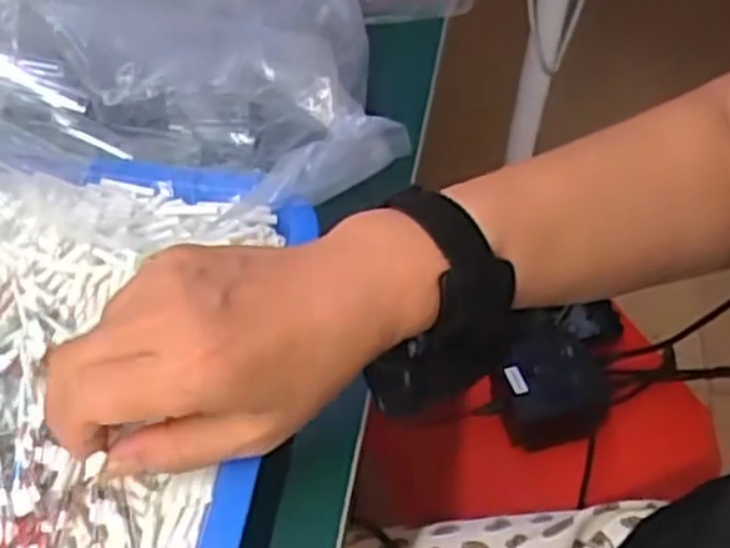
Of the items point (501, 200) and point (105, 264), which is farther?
point (105, 264)

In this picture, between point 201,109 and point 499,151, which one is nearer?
point 201,109

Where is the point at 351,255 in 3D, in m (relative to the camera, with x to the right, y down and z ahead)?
(-0.006, -0.008, 0.363)

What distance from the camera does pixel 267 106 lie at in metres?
0.502

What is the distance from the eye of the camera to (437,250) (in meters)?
0.362

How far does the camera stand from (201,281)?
342 mm

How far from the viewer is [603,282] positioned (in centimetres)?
39.8

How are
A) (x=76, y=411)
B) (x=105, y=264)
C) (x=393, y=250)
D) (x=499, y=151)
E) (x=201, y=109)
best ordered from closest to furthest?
(x=76, y=411) < (x=393, y=250) < (x=105, y=264) < (x=201, y=109) < (x=499, y=151)

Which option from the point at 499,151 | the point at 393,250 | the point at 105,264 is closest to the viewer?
the point at 393,250

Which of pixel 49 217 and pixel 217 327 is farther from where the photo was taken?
pixel 49 217

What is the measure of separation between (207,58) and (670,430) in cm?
49.9

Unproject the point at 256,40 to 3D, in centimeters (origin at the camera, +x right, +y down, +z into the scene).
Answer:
(-5.8, -12.5, 46.5)

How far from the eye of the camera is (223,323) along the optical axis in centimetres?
32.6

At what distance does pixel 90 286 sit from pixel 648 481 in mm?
500

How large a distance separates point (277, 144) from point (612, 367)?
37.6cm

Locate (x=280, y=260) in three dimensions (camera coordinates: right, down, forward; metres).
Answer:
(-0.035, -0.006, 0.361)

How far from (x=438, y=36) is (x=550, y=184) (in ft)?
1.087

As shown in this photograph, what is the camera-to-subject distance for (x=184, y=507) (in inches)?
14.58

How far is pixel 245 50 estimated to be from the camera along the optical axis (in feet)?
1.540

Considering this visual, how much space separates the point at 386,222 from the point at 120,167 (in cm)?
18.8

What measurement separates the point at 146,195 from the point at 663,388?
1.569 feet

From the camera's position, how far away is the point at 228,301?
1.098ft

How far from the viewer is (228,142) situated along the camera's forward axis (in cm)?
52.2
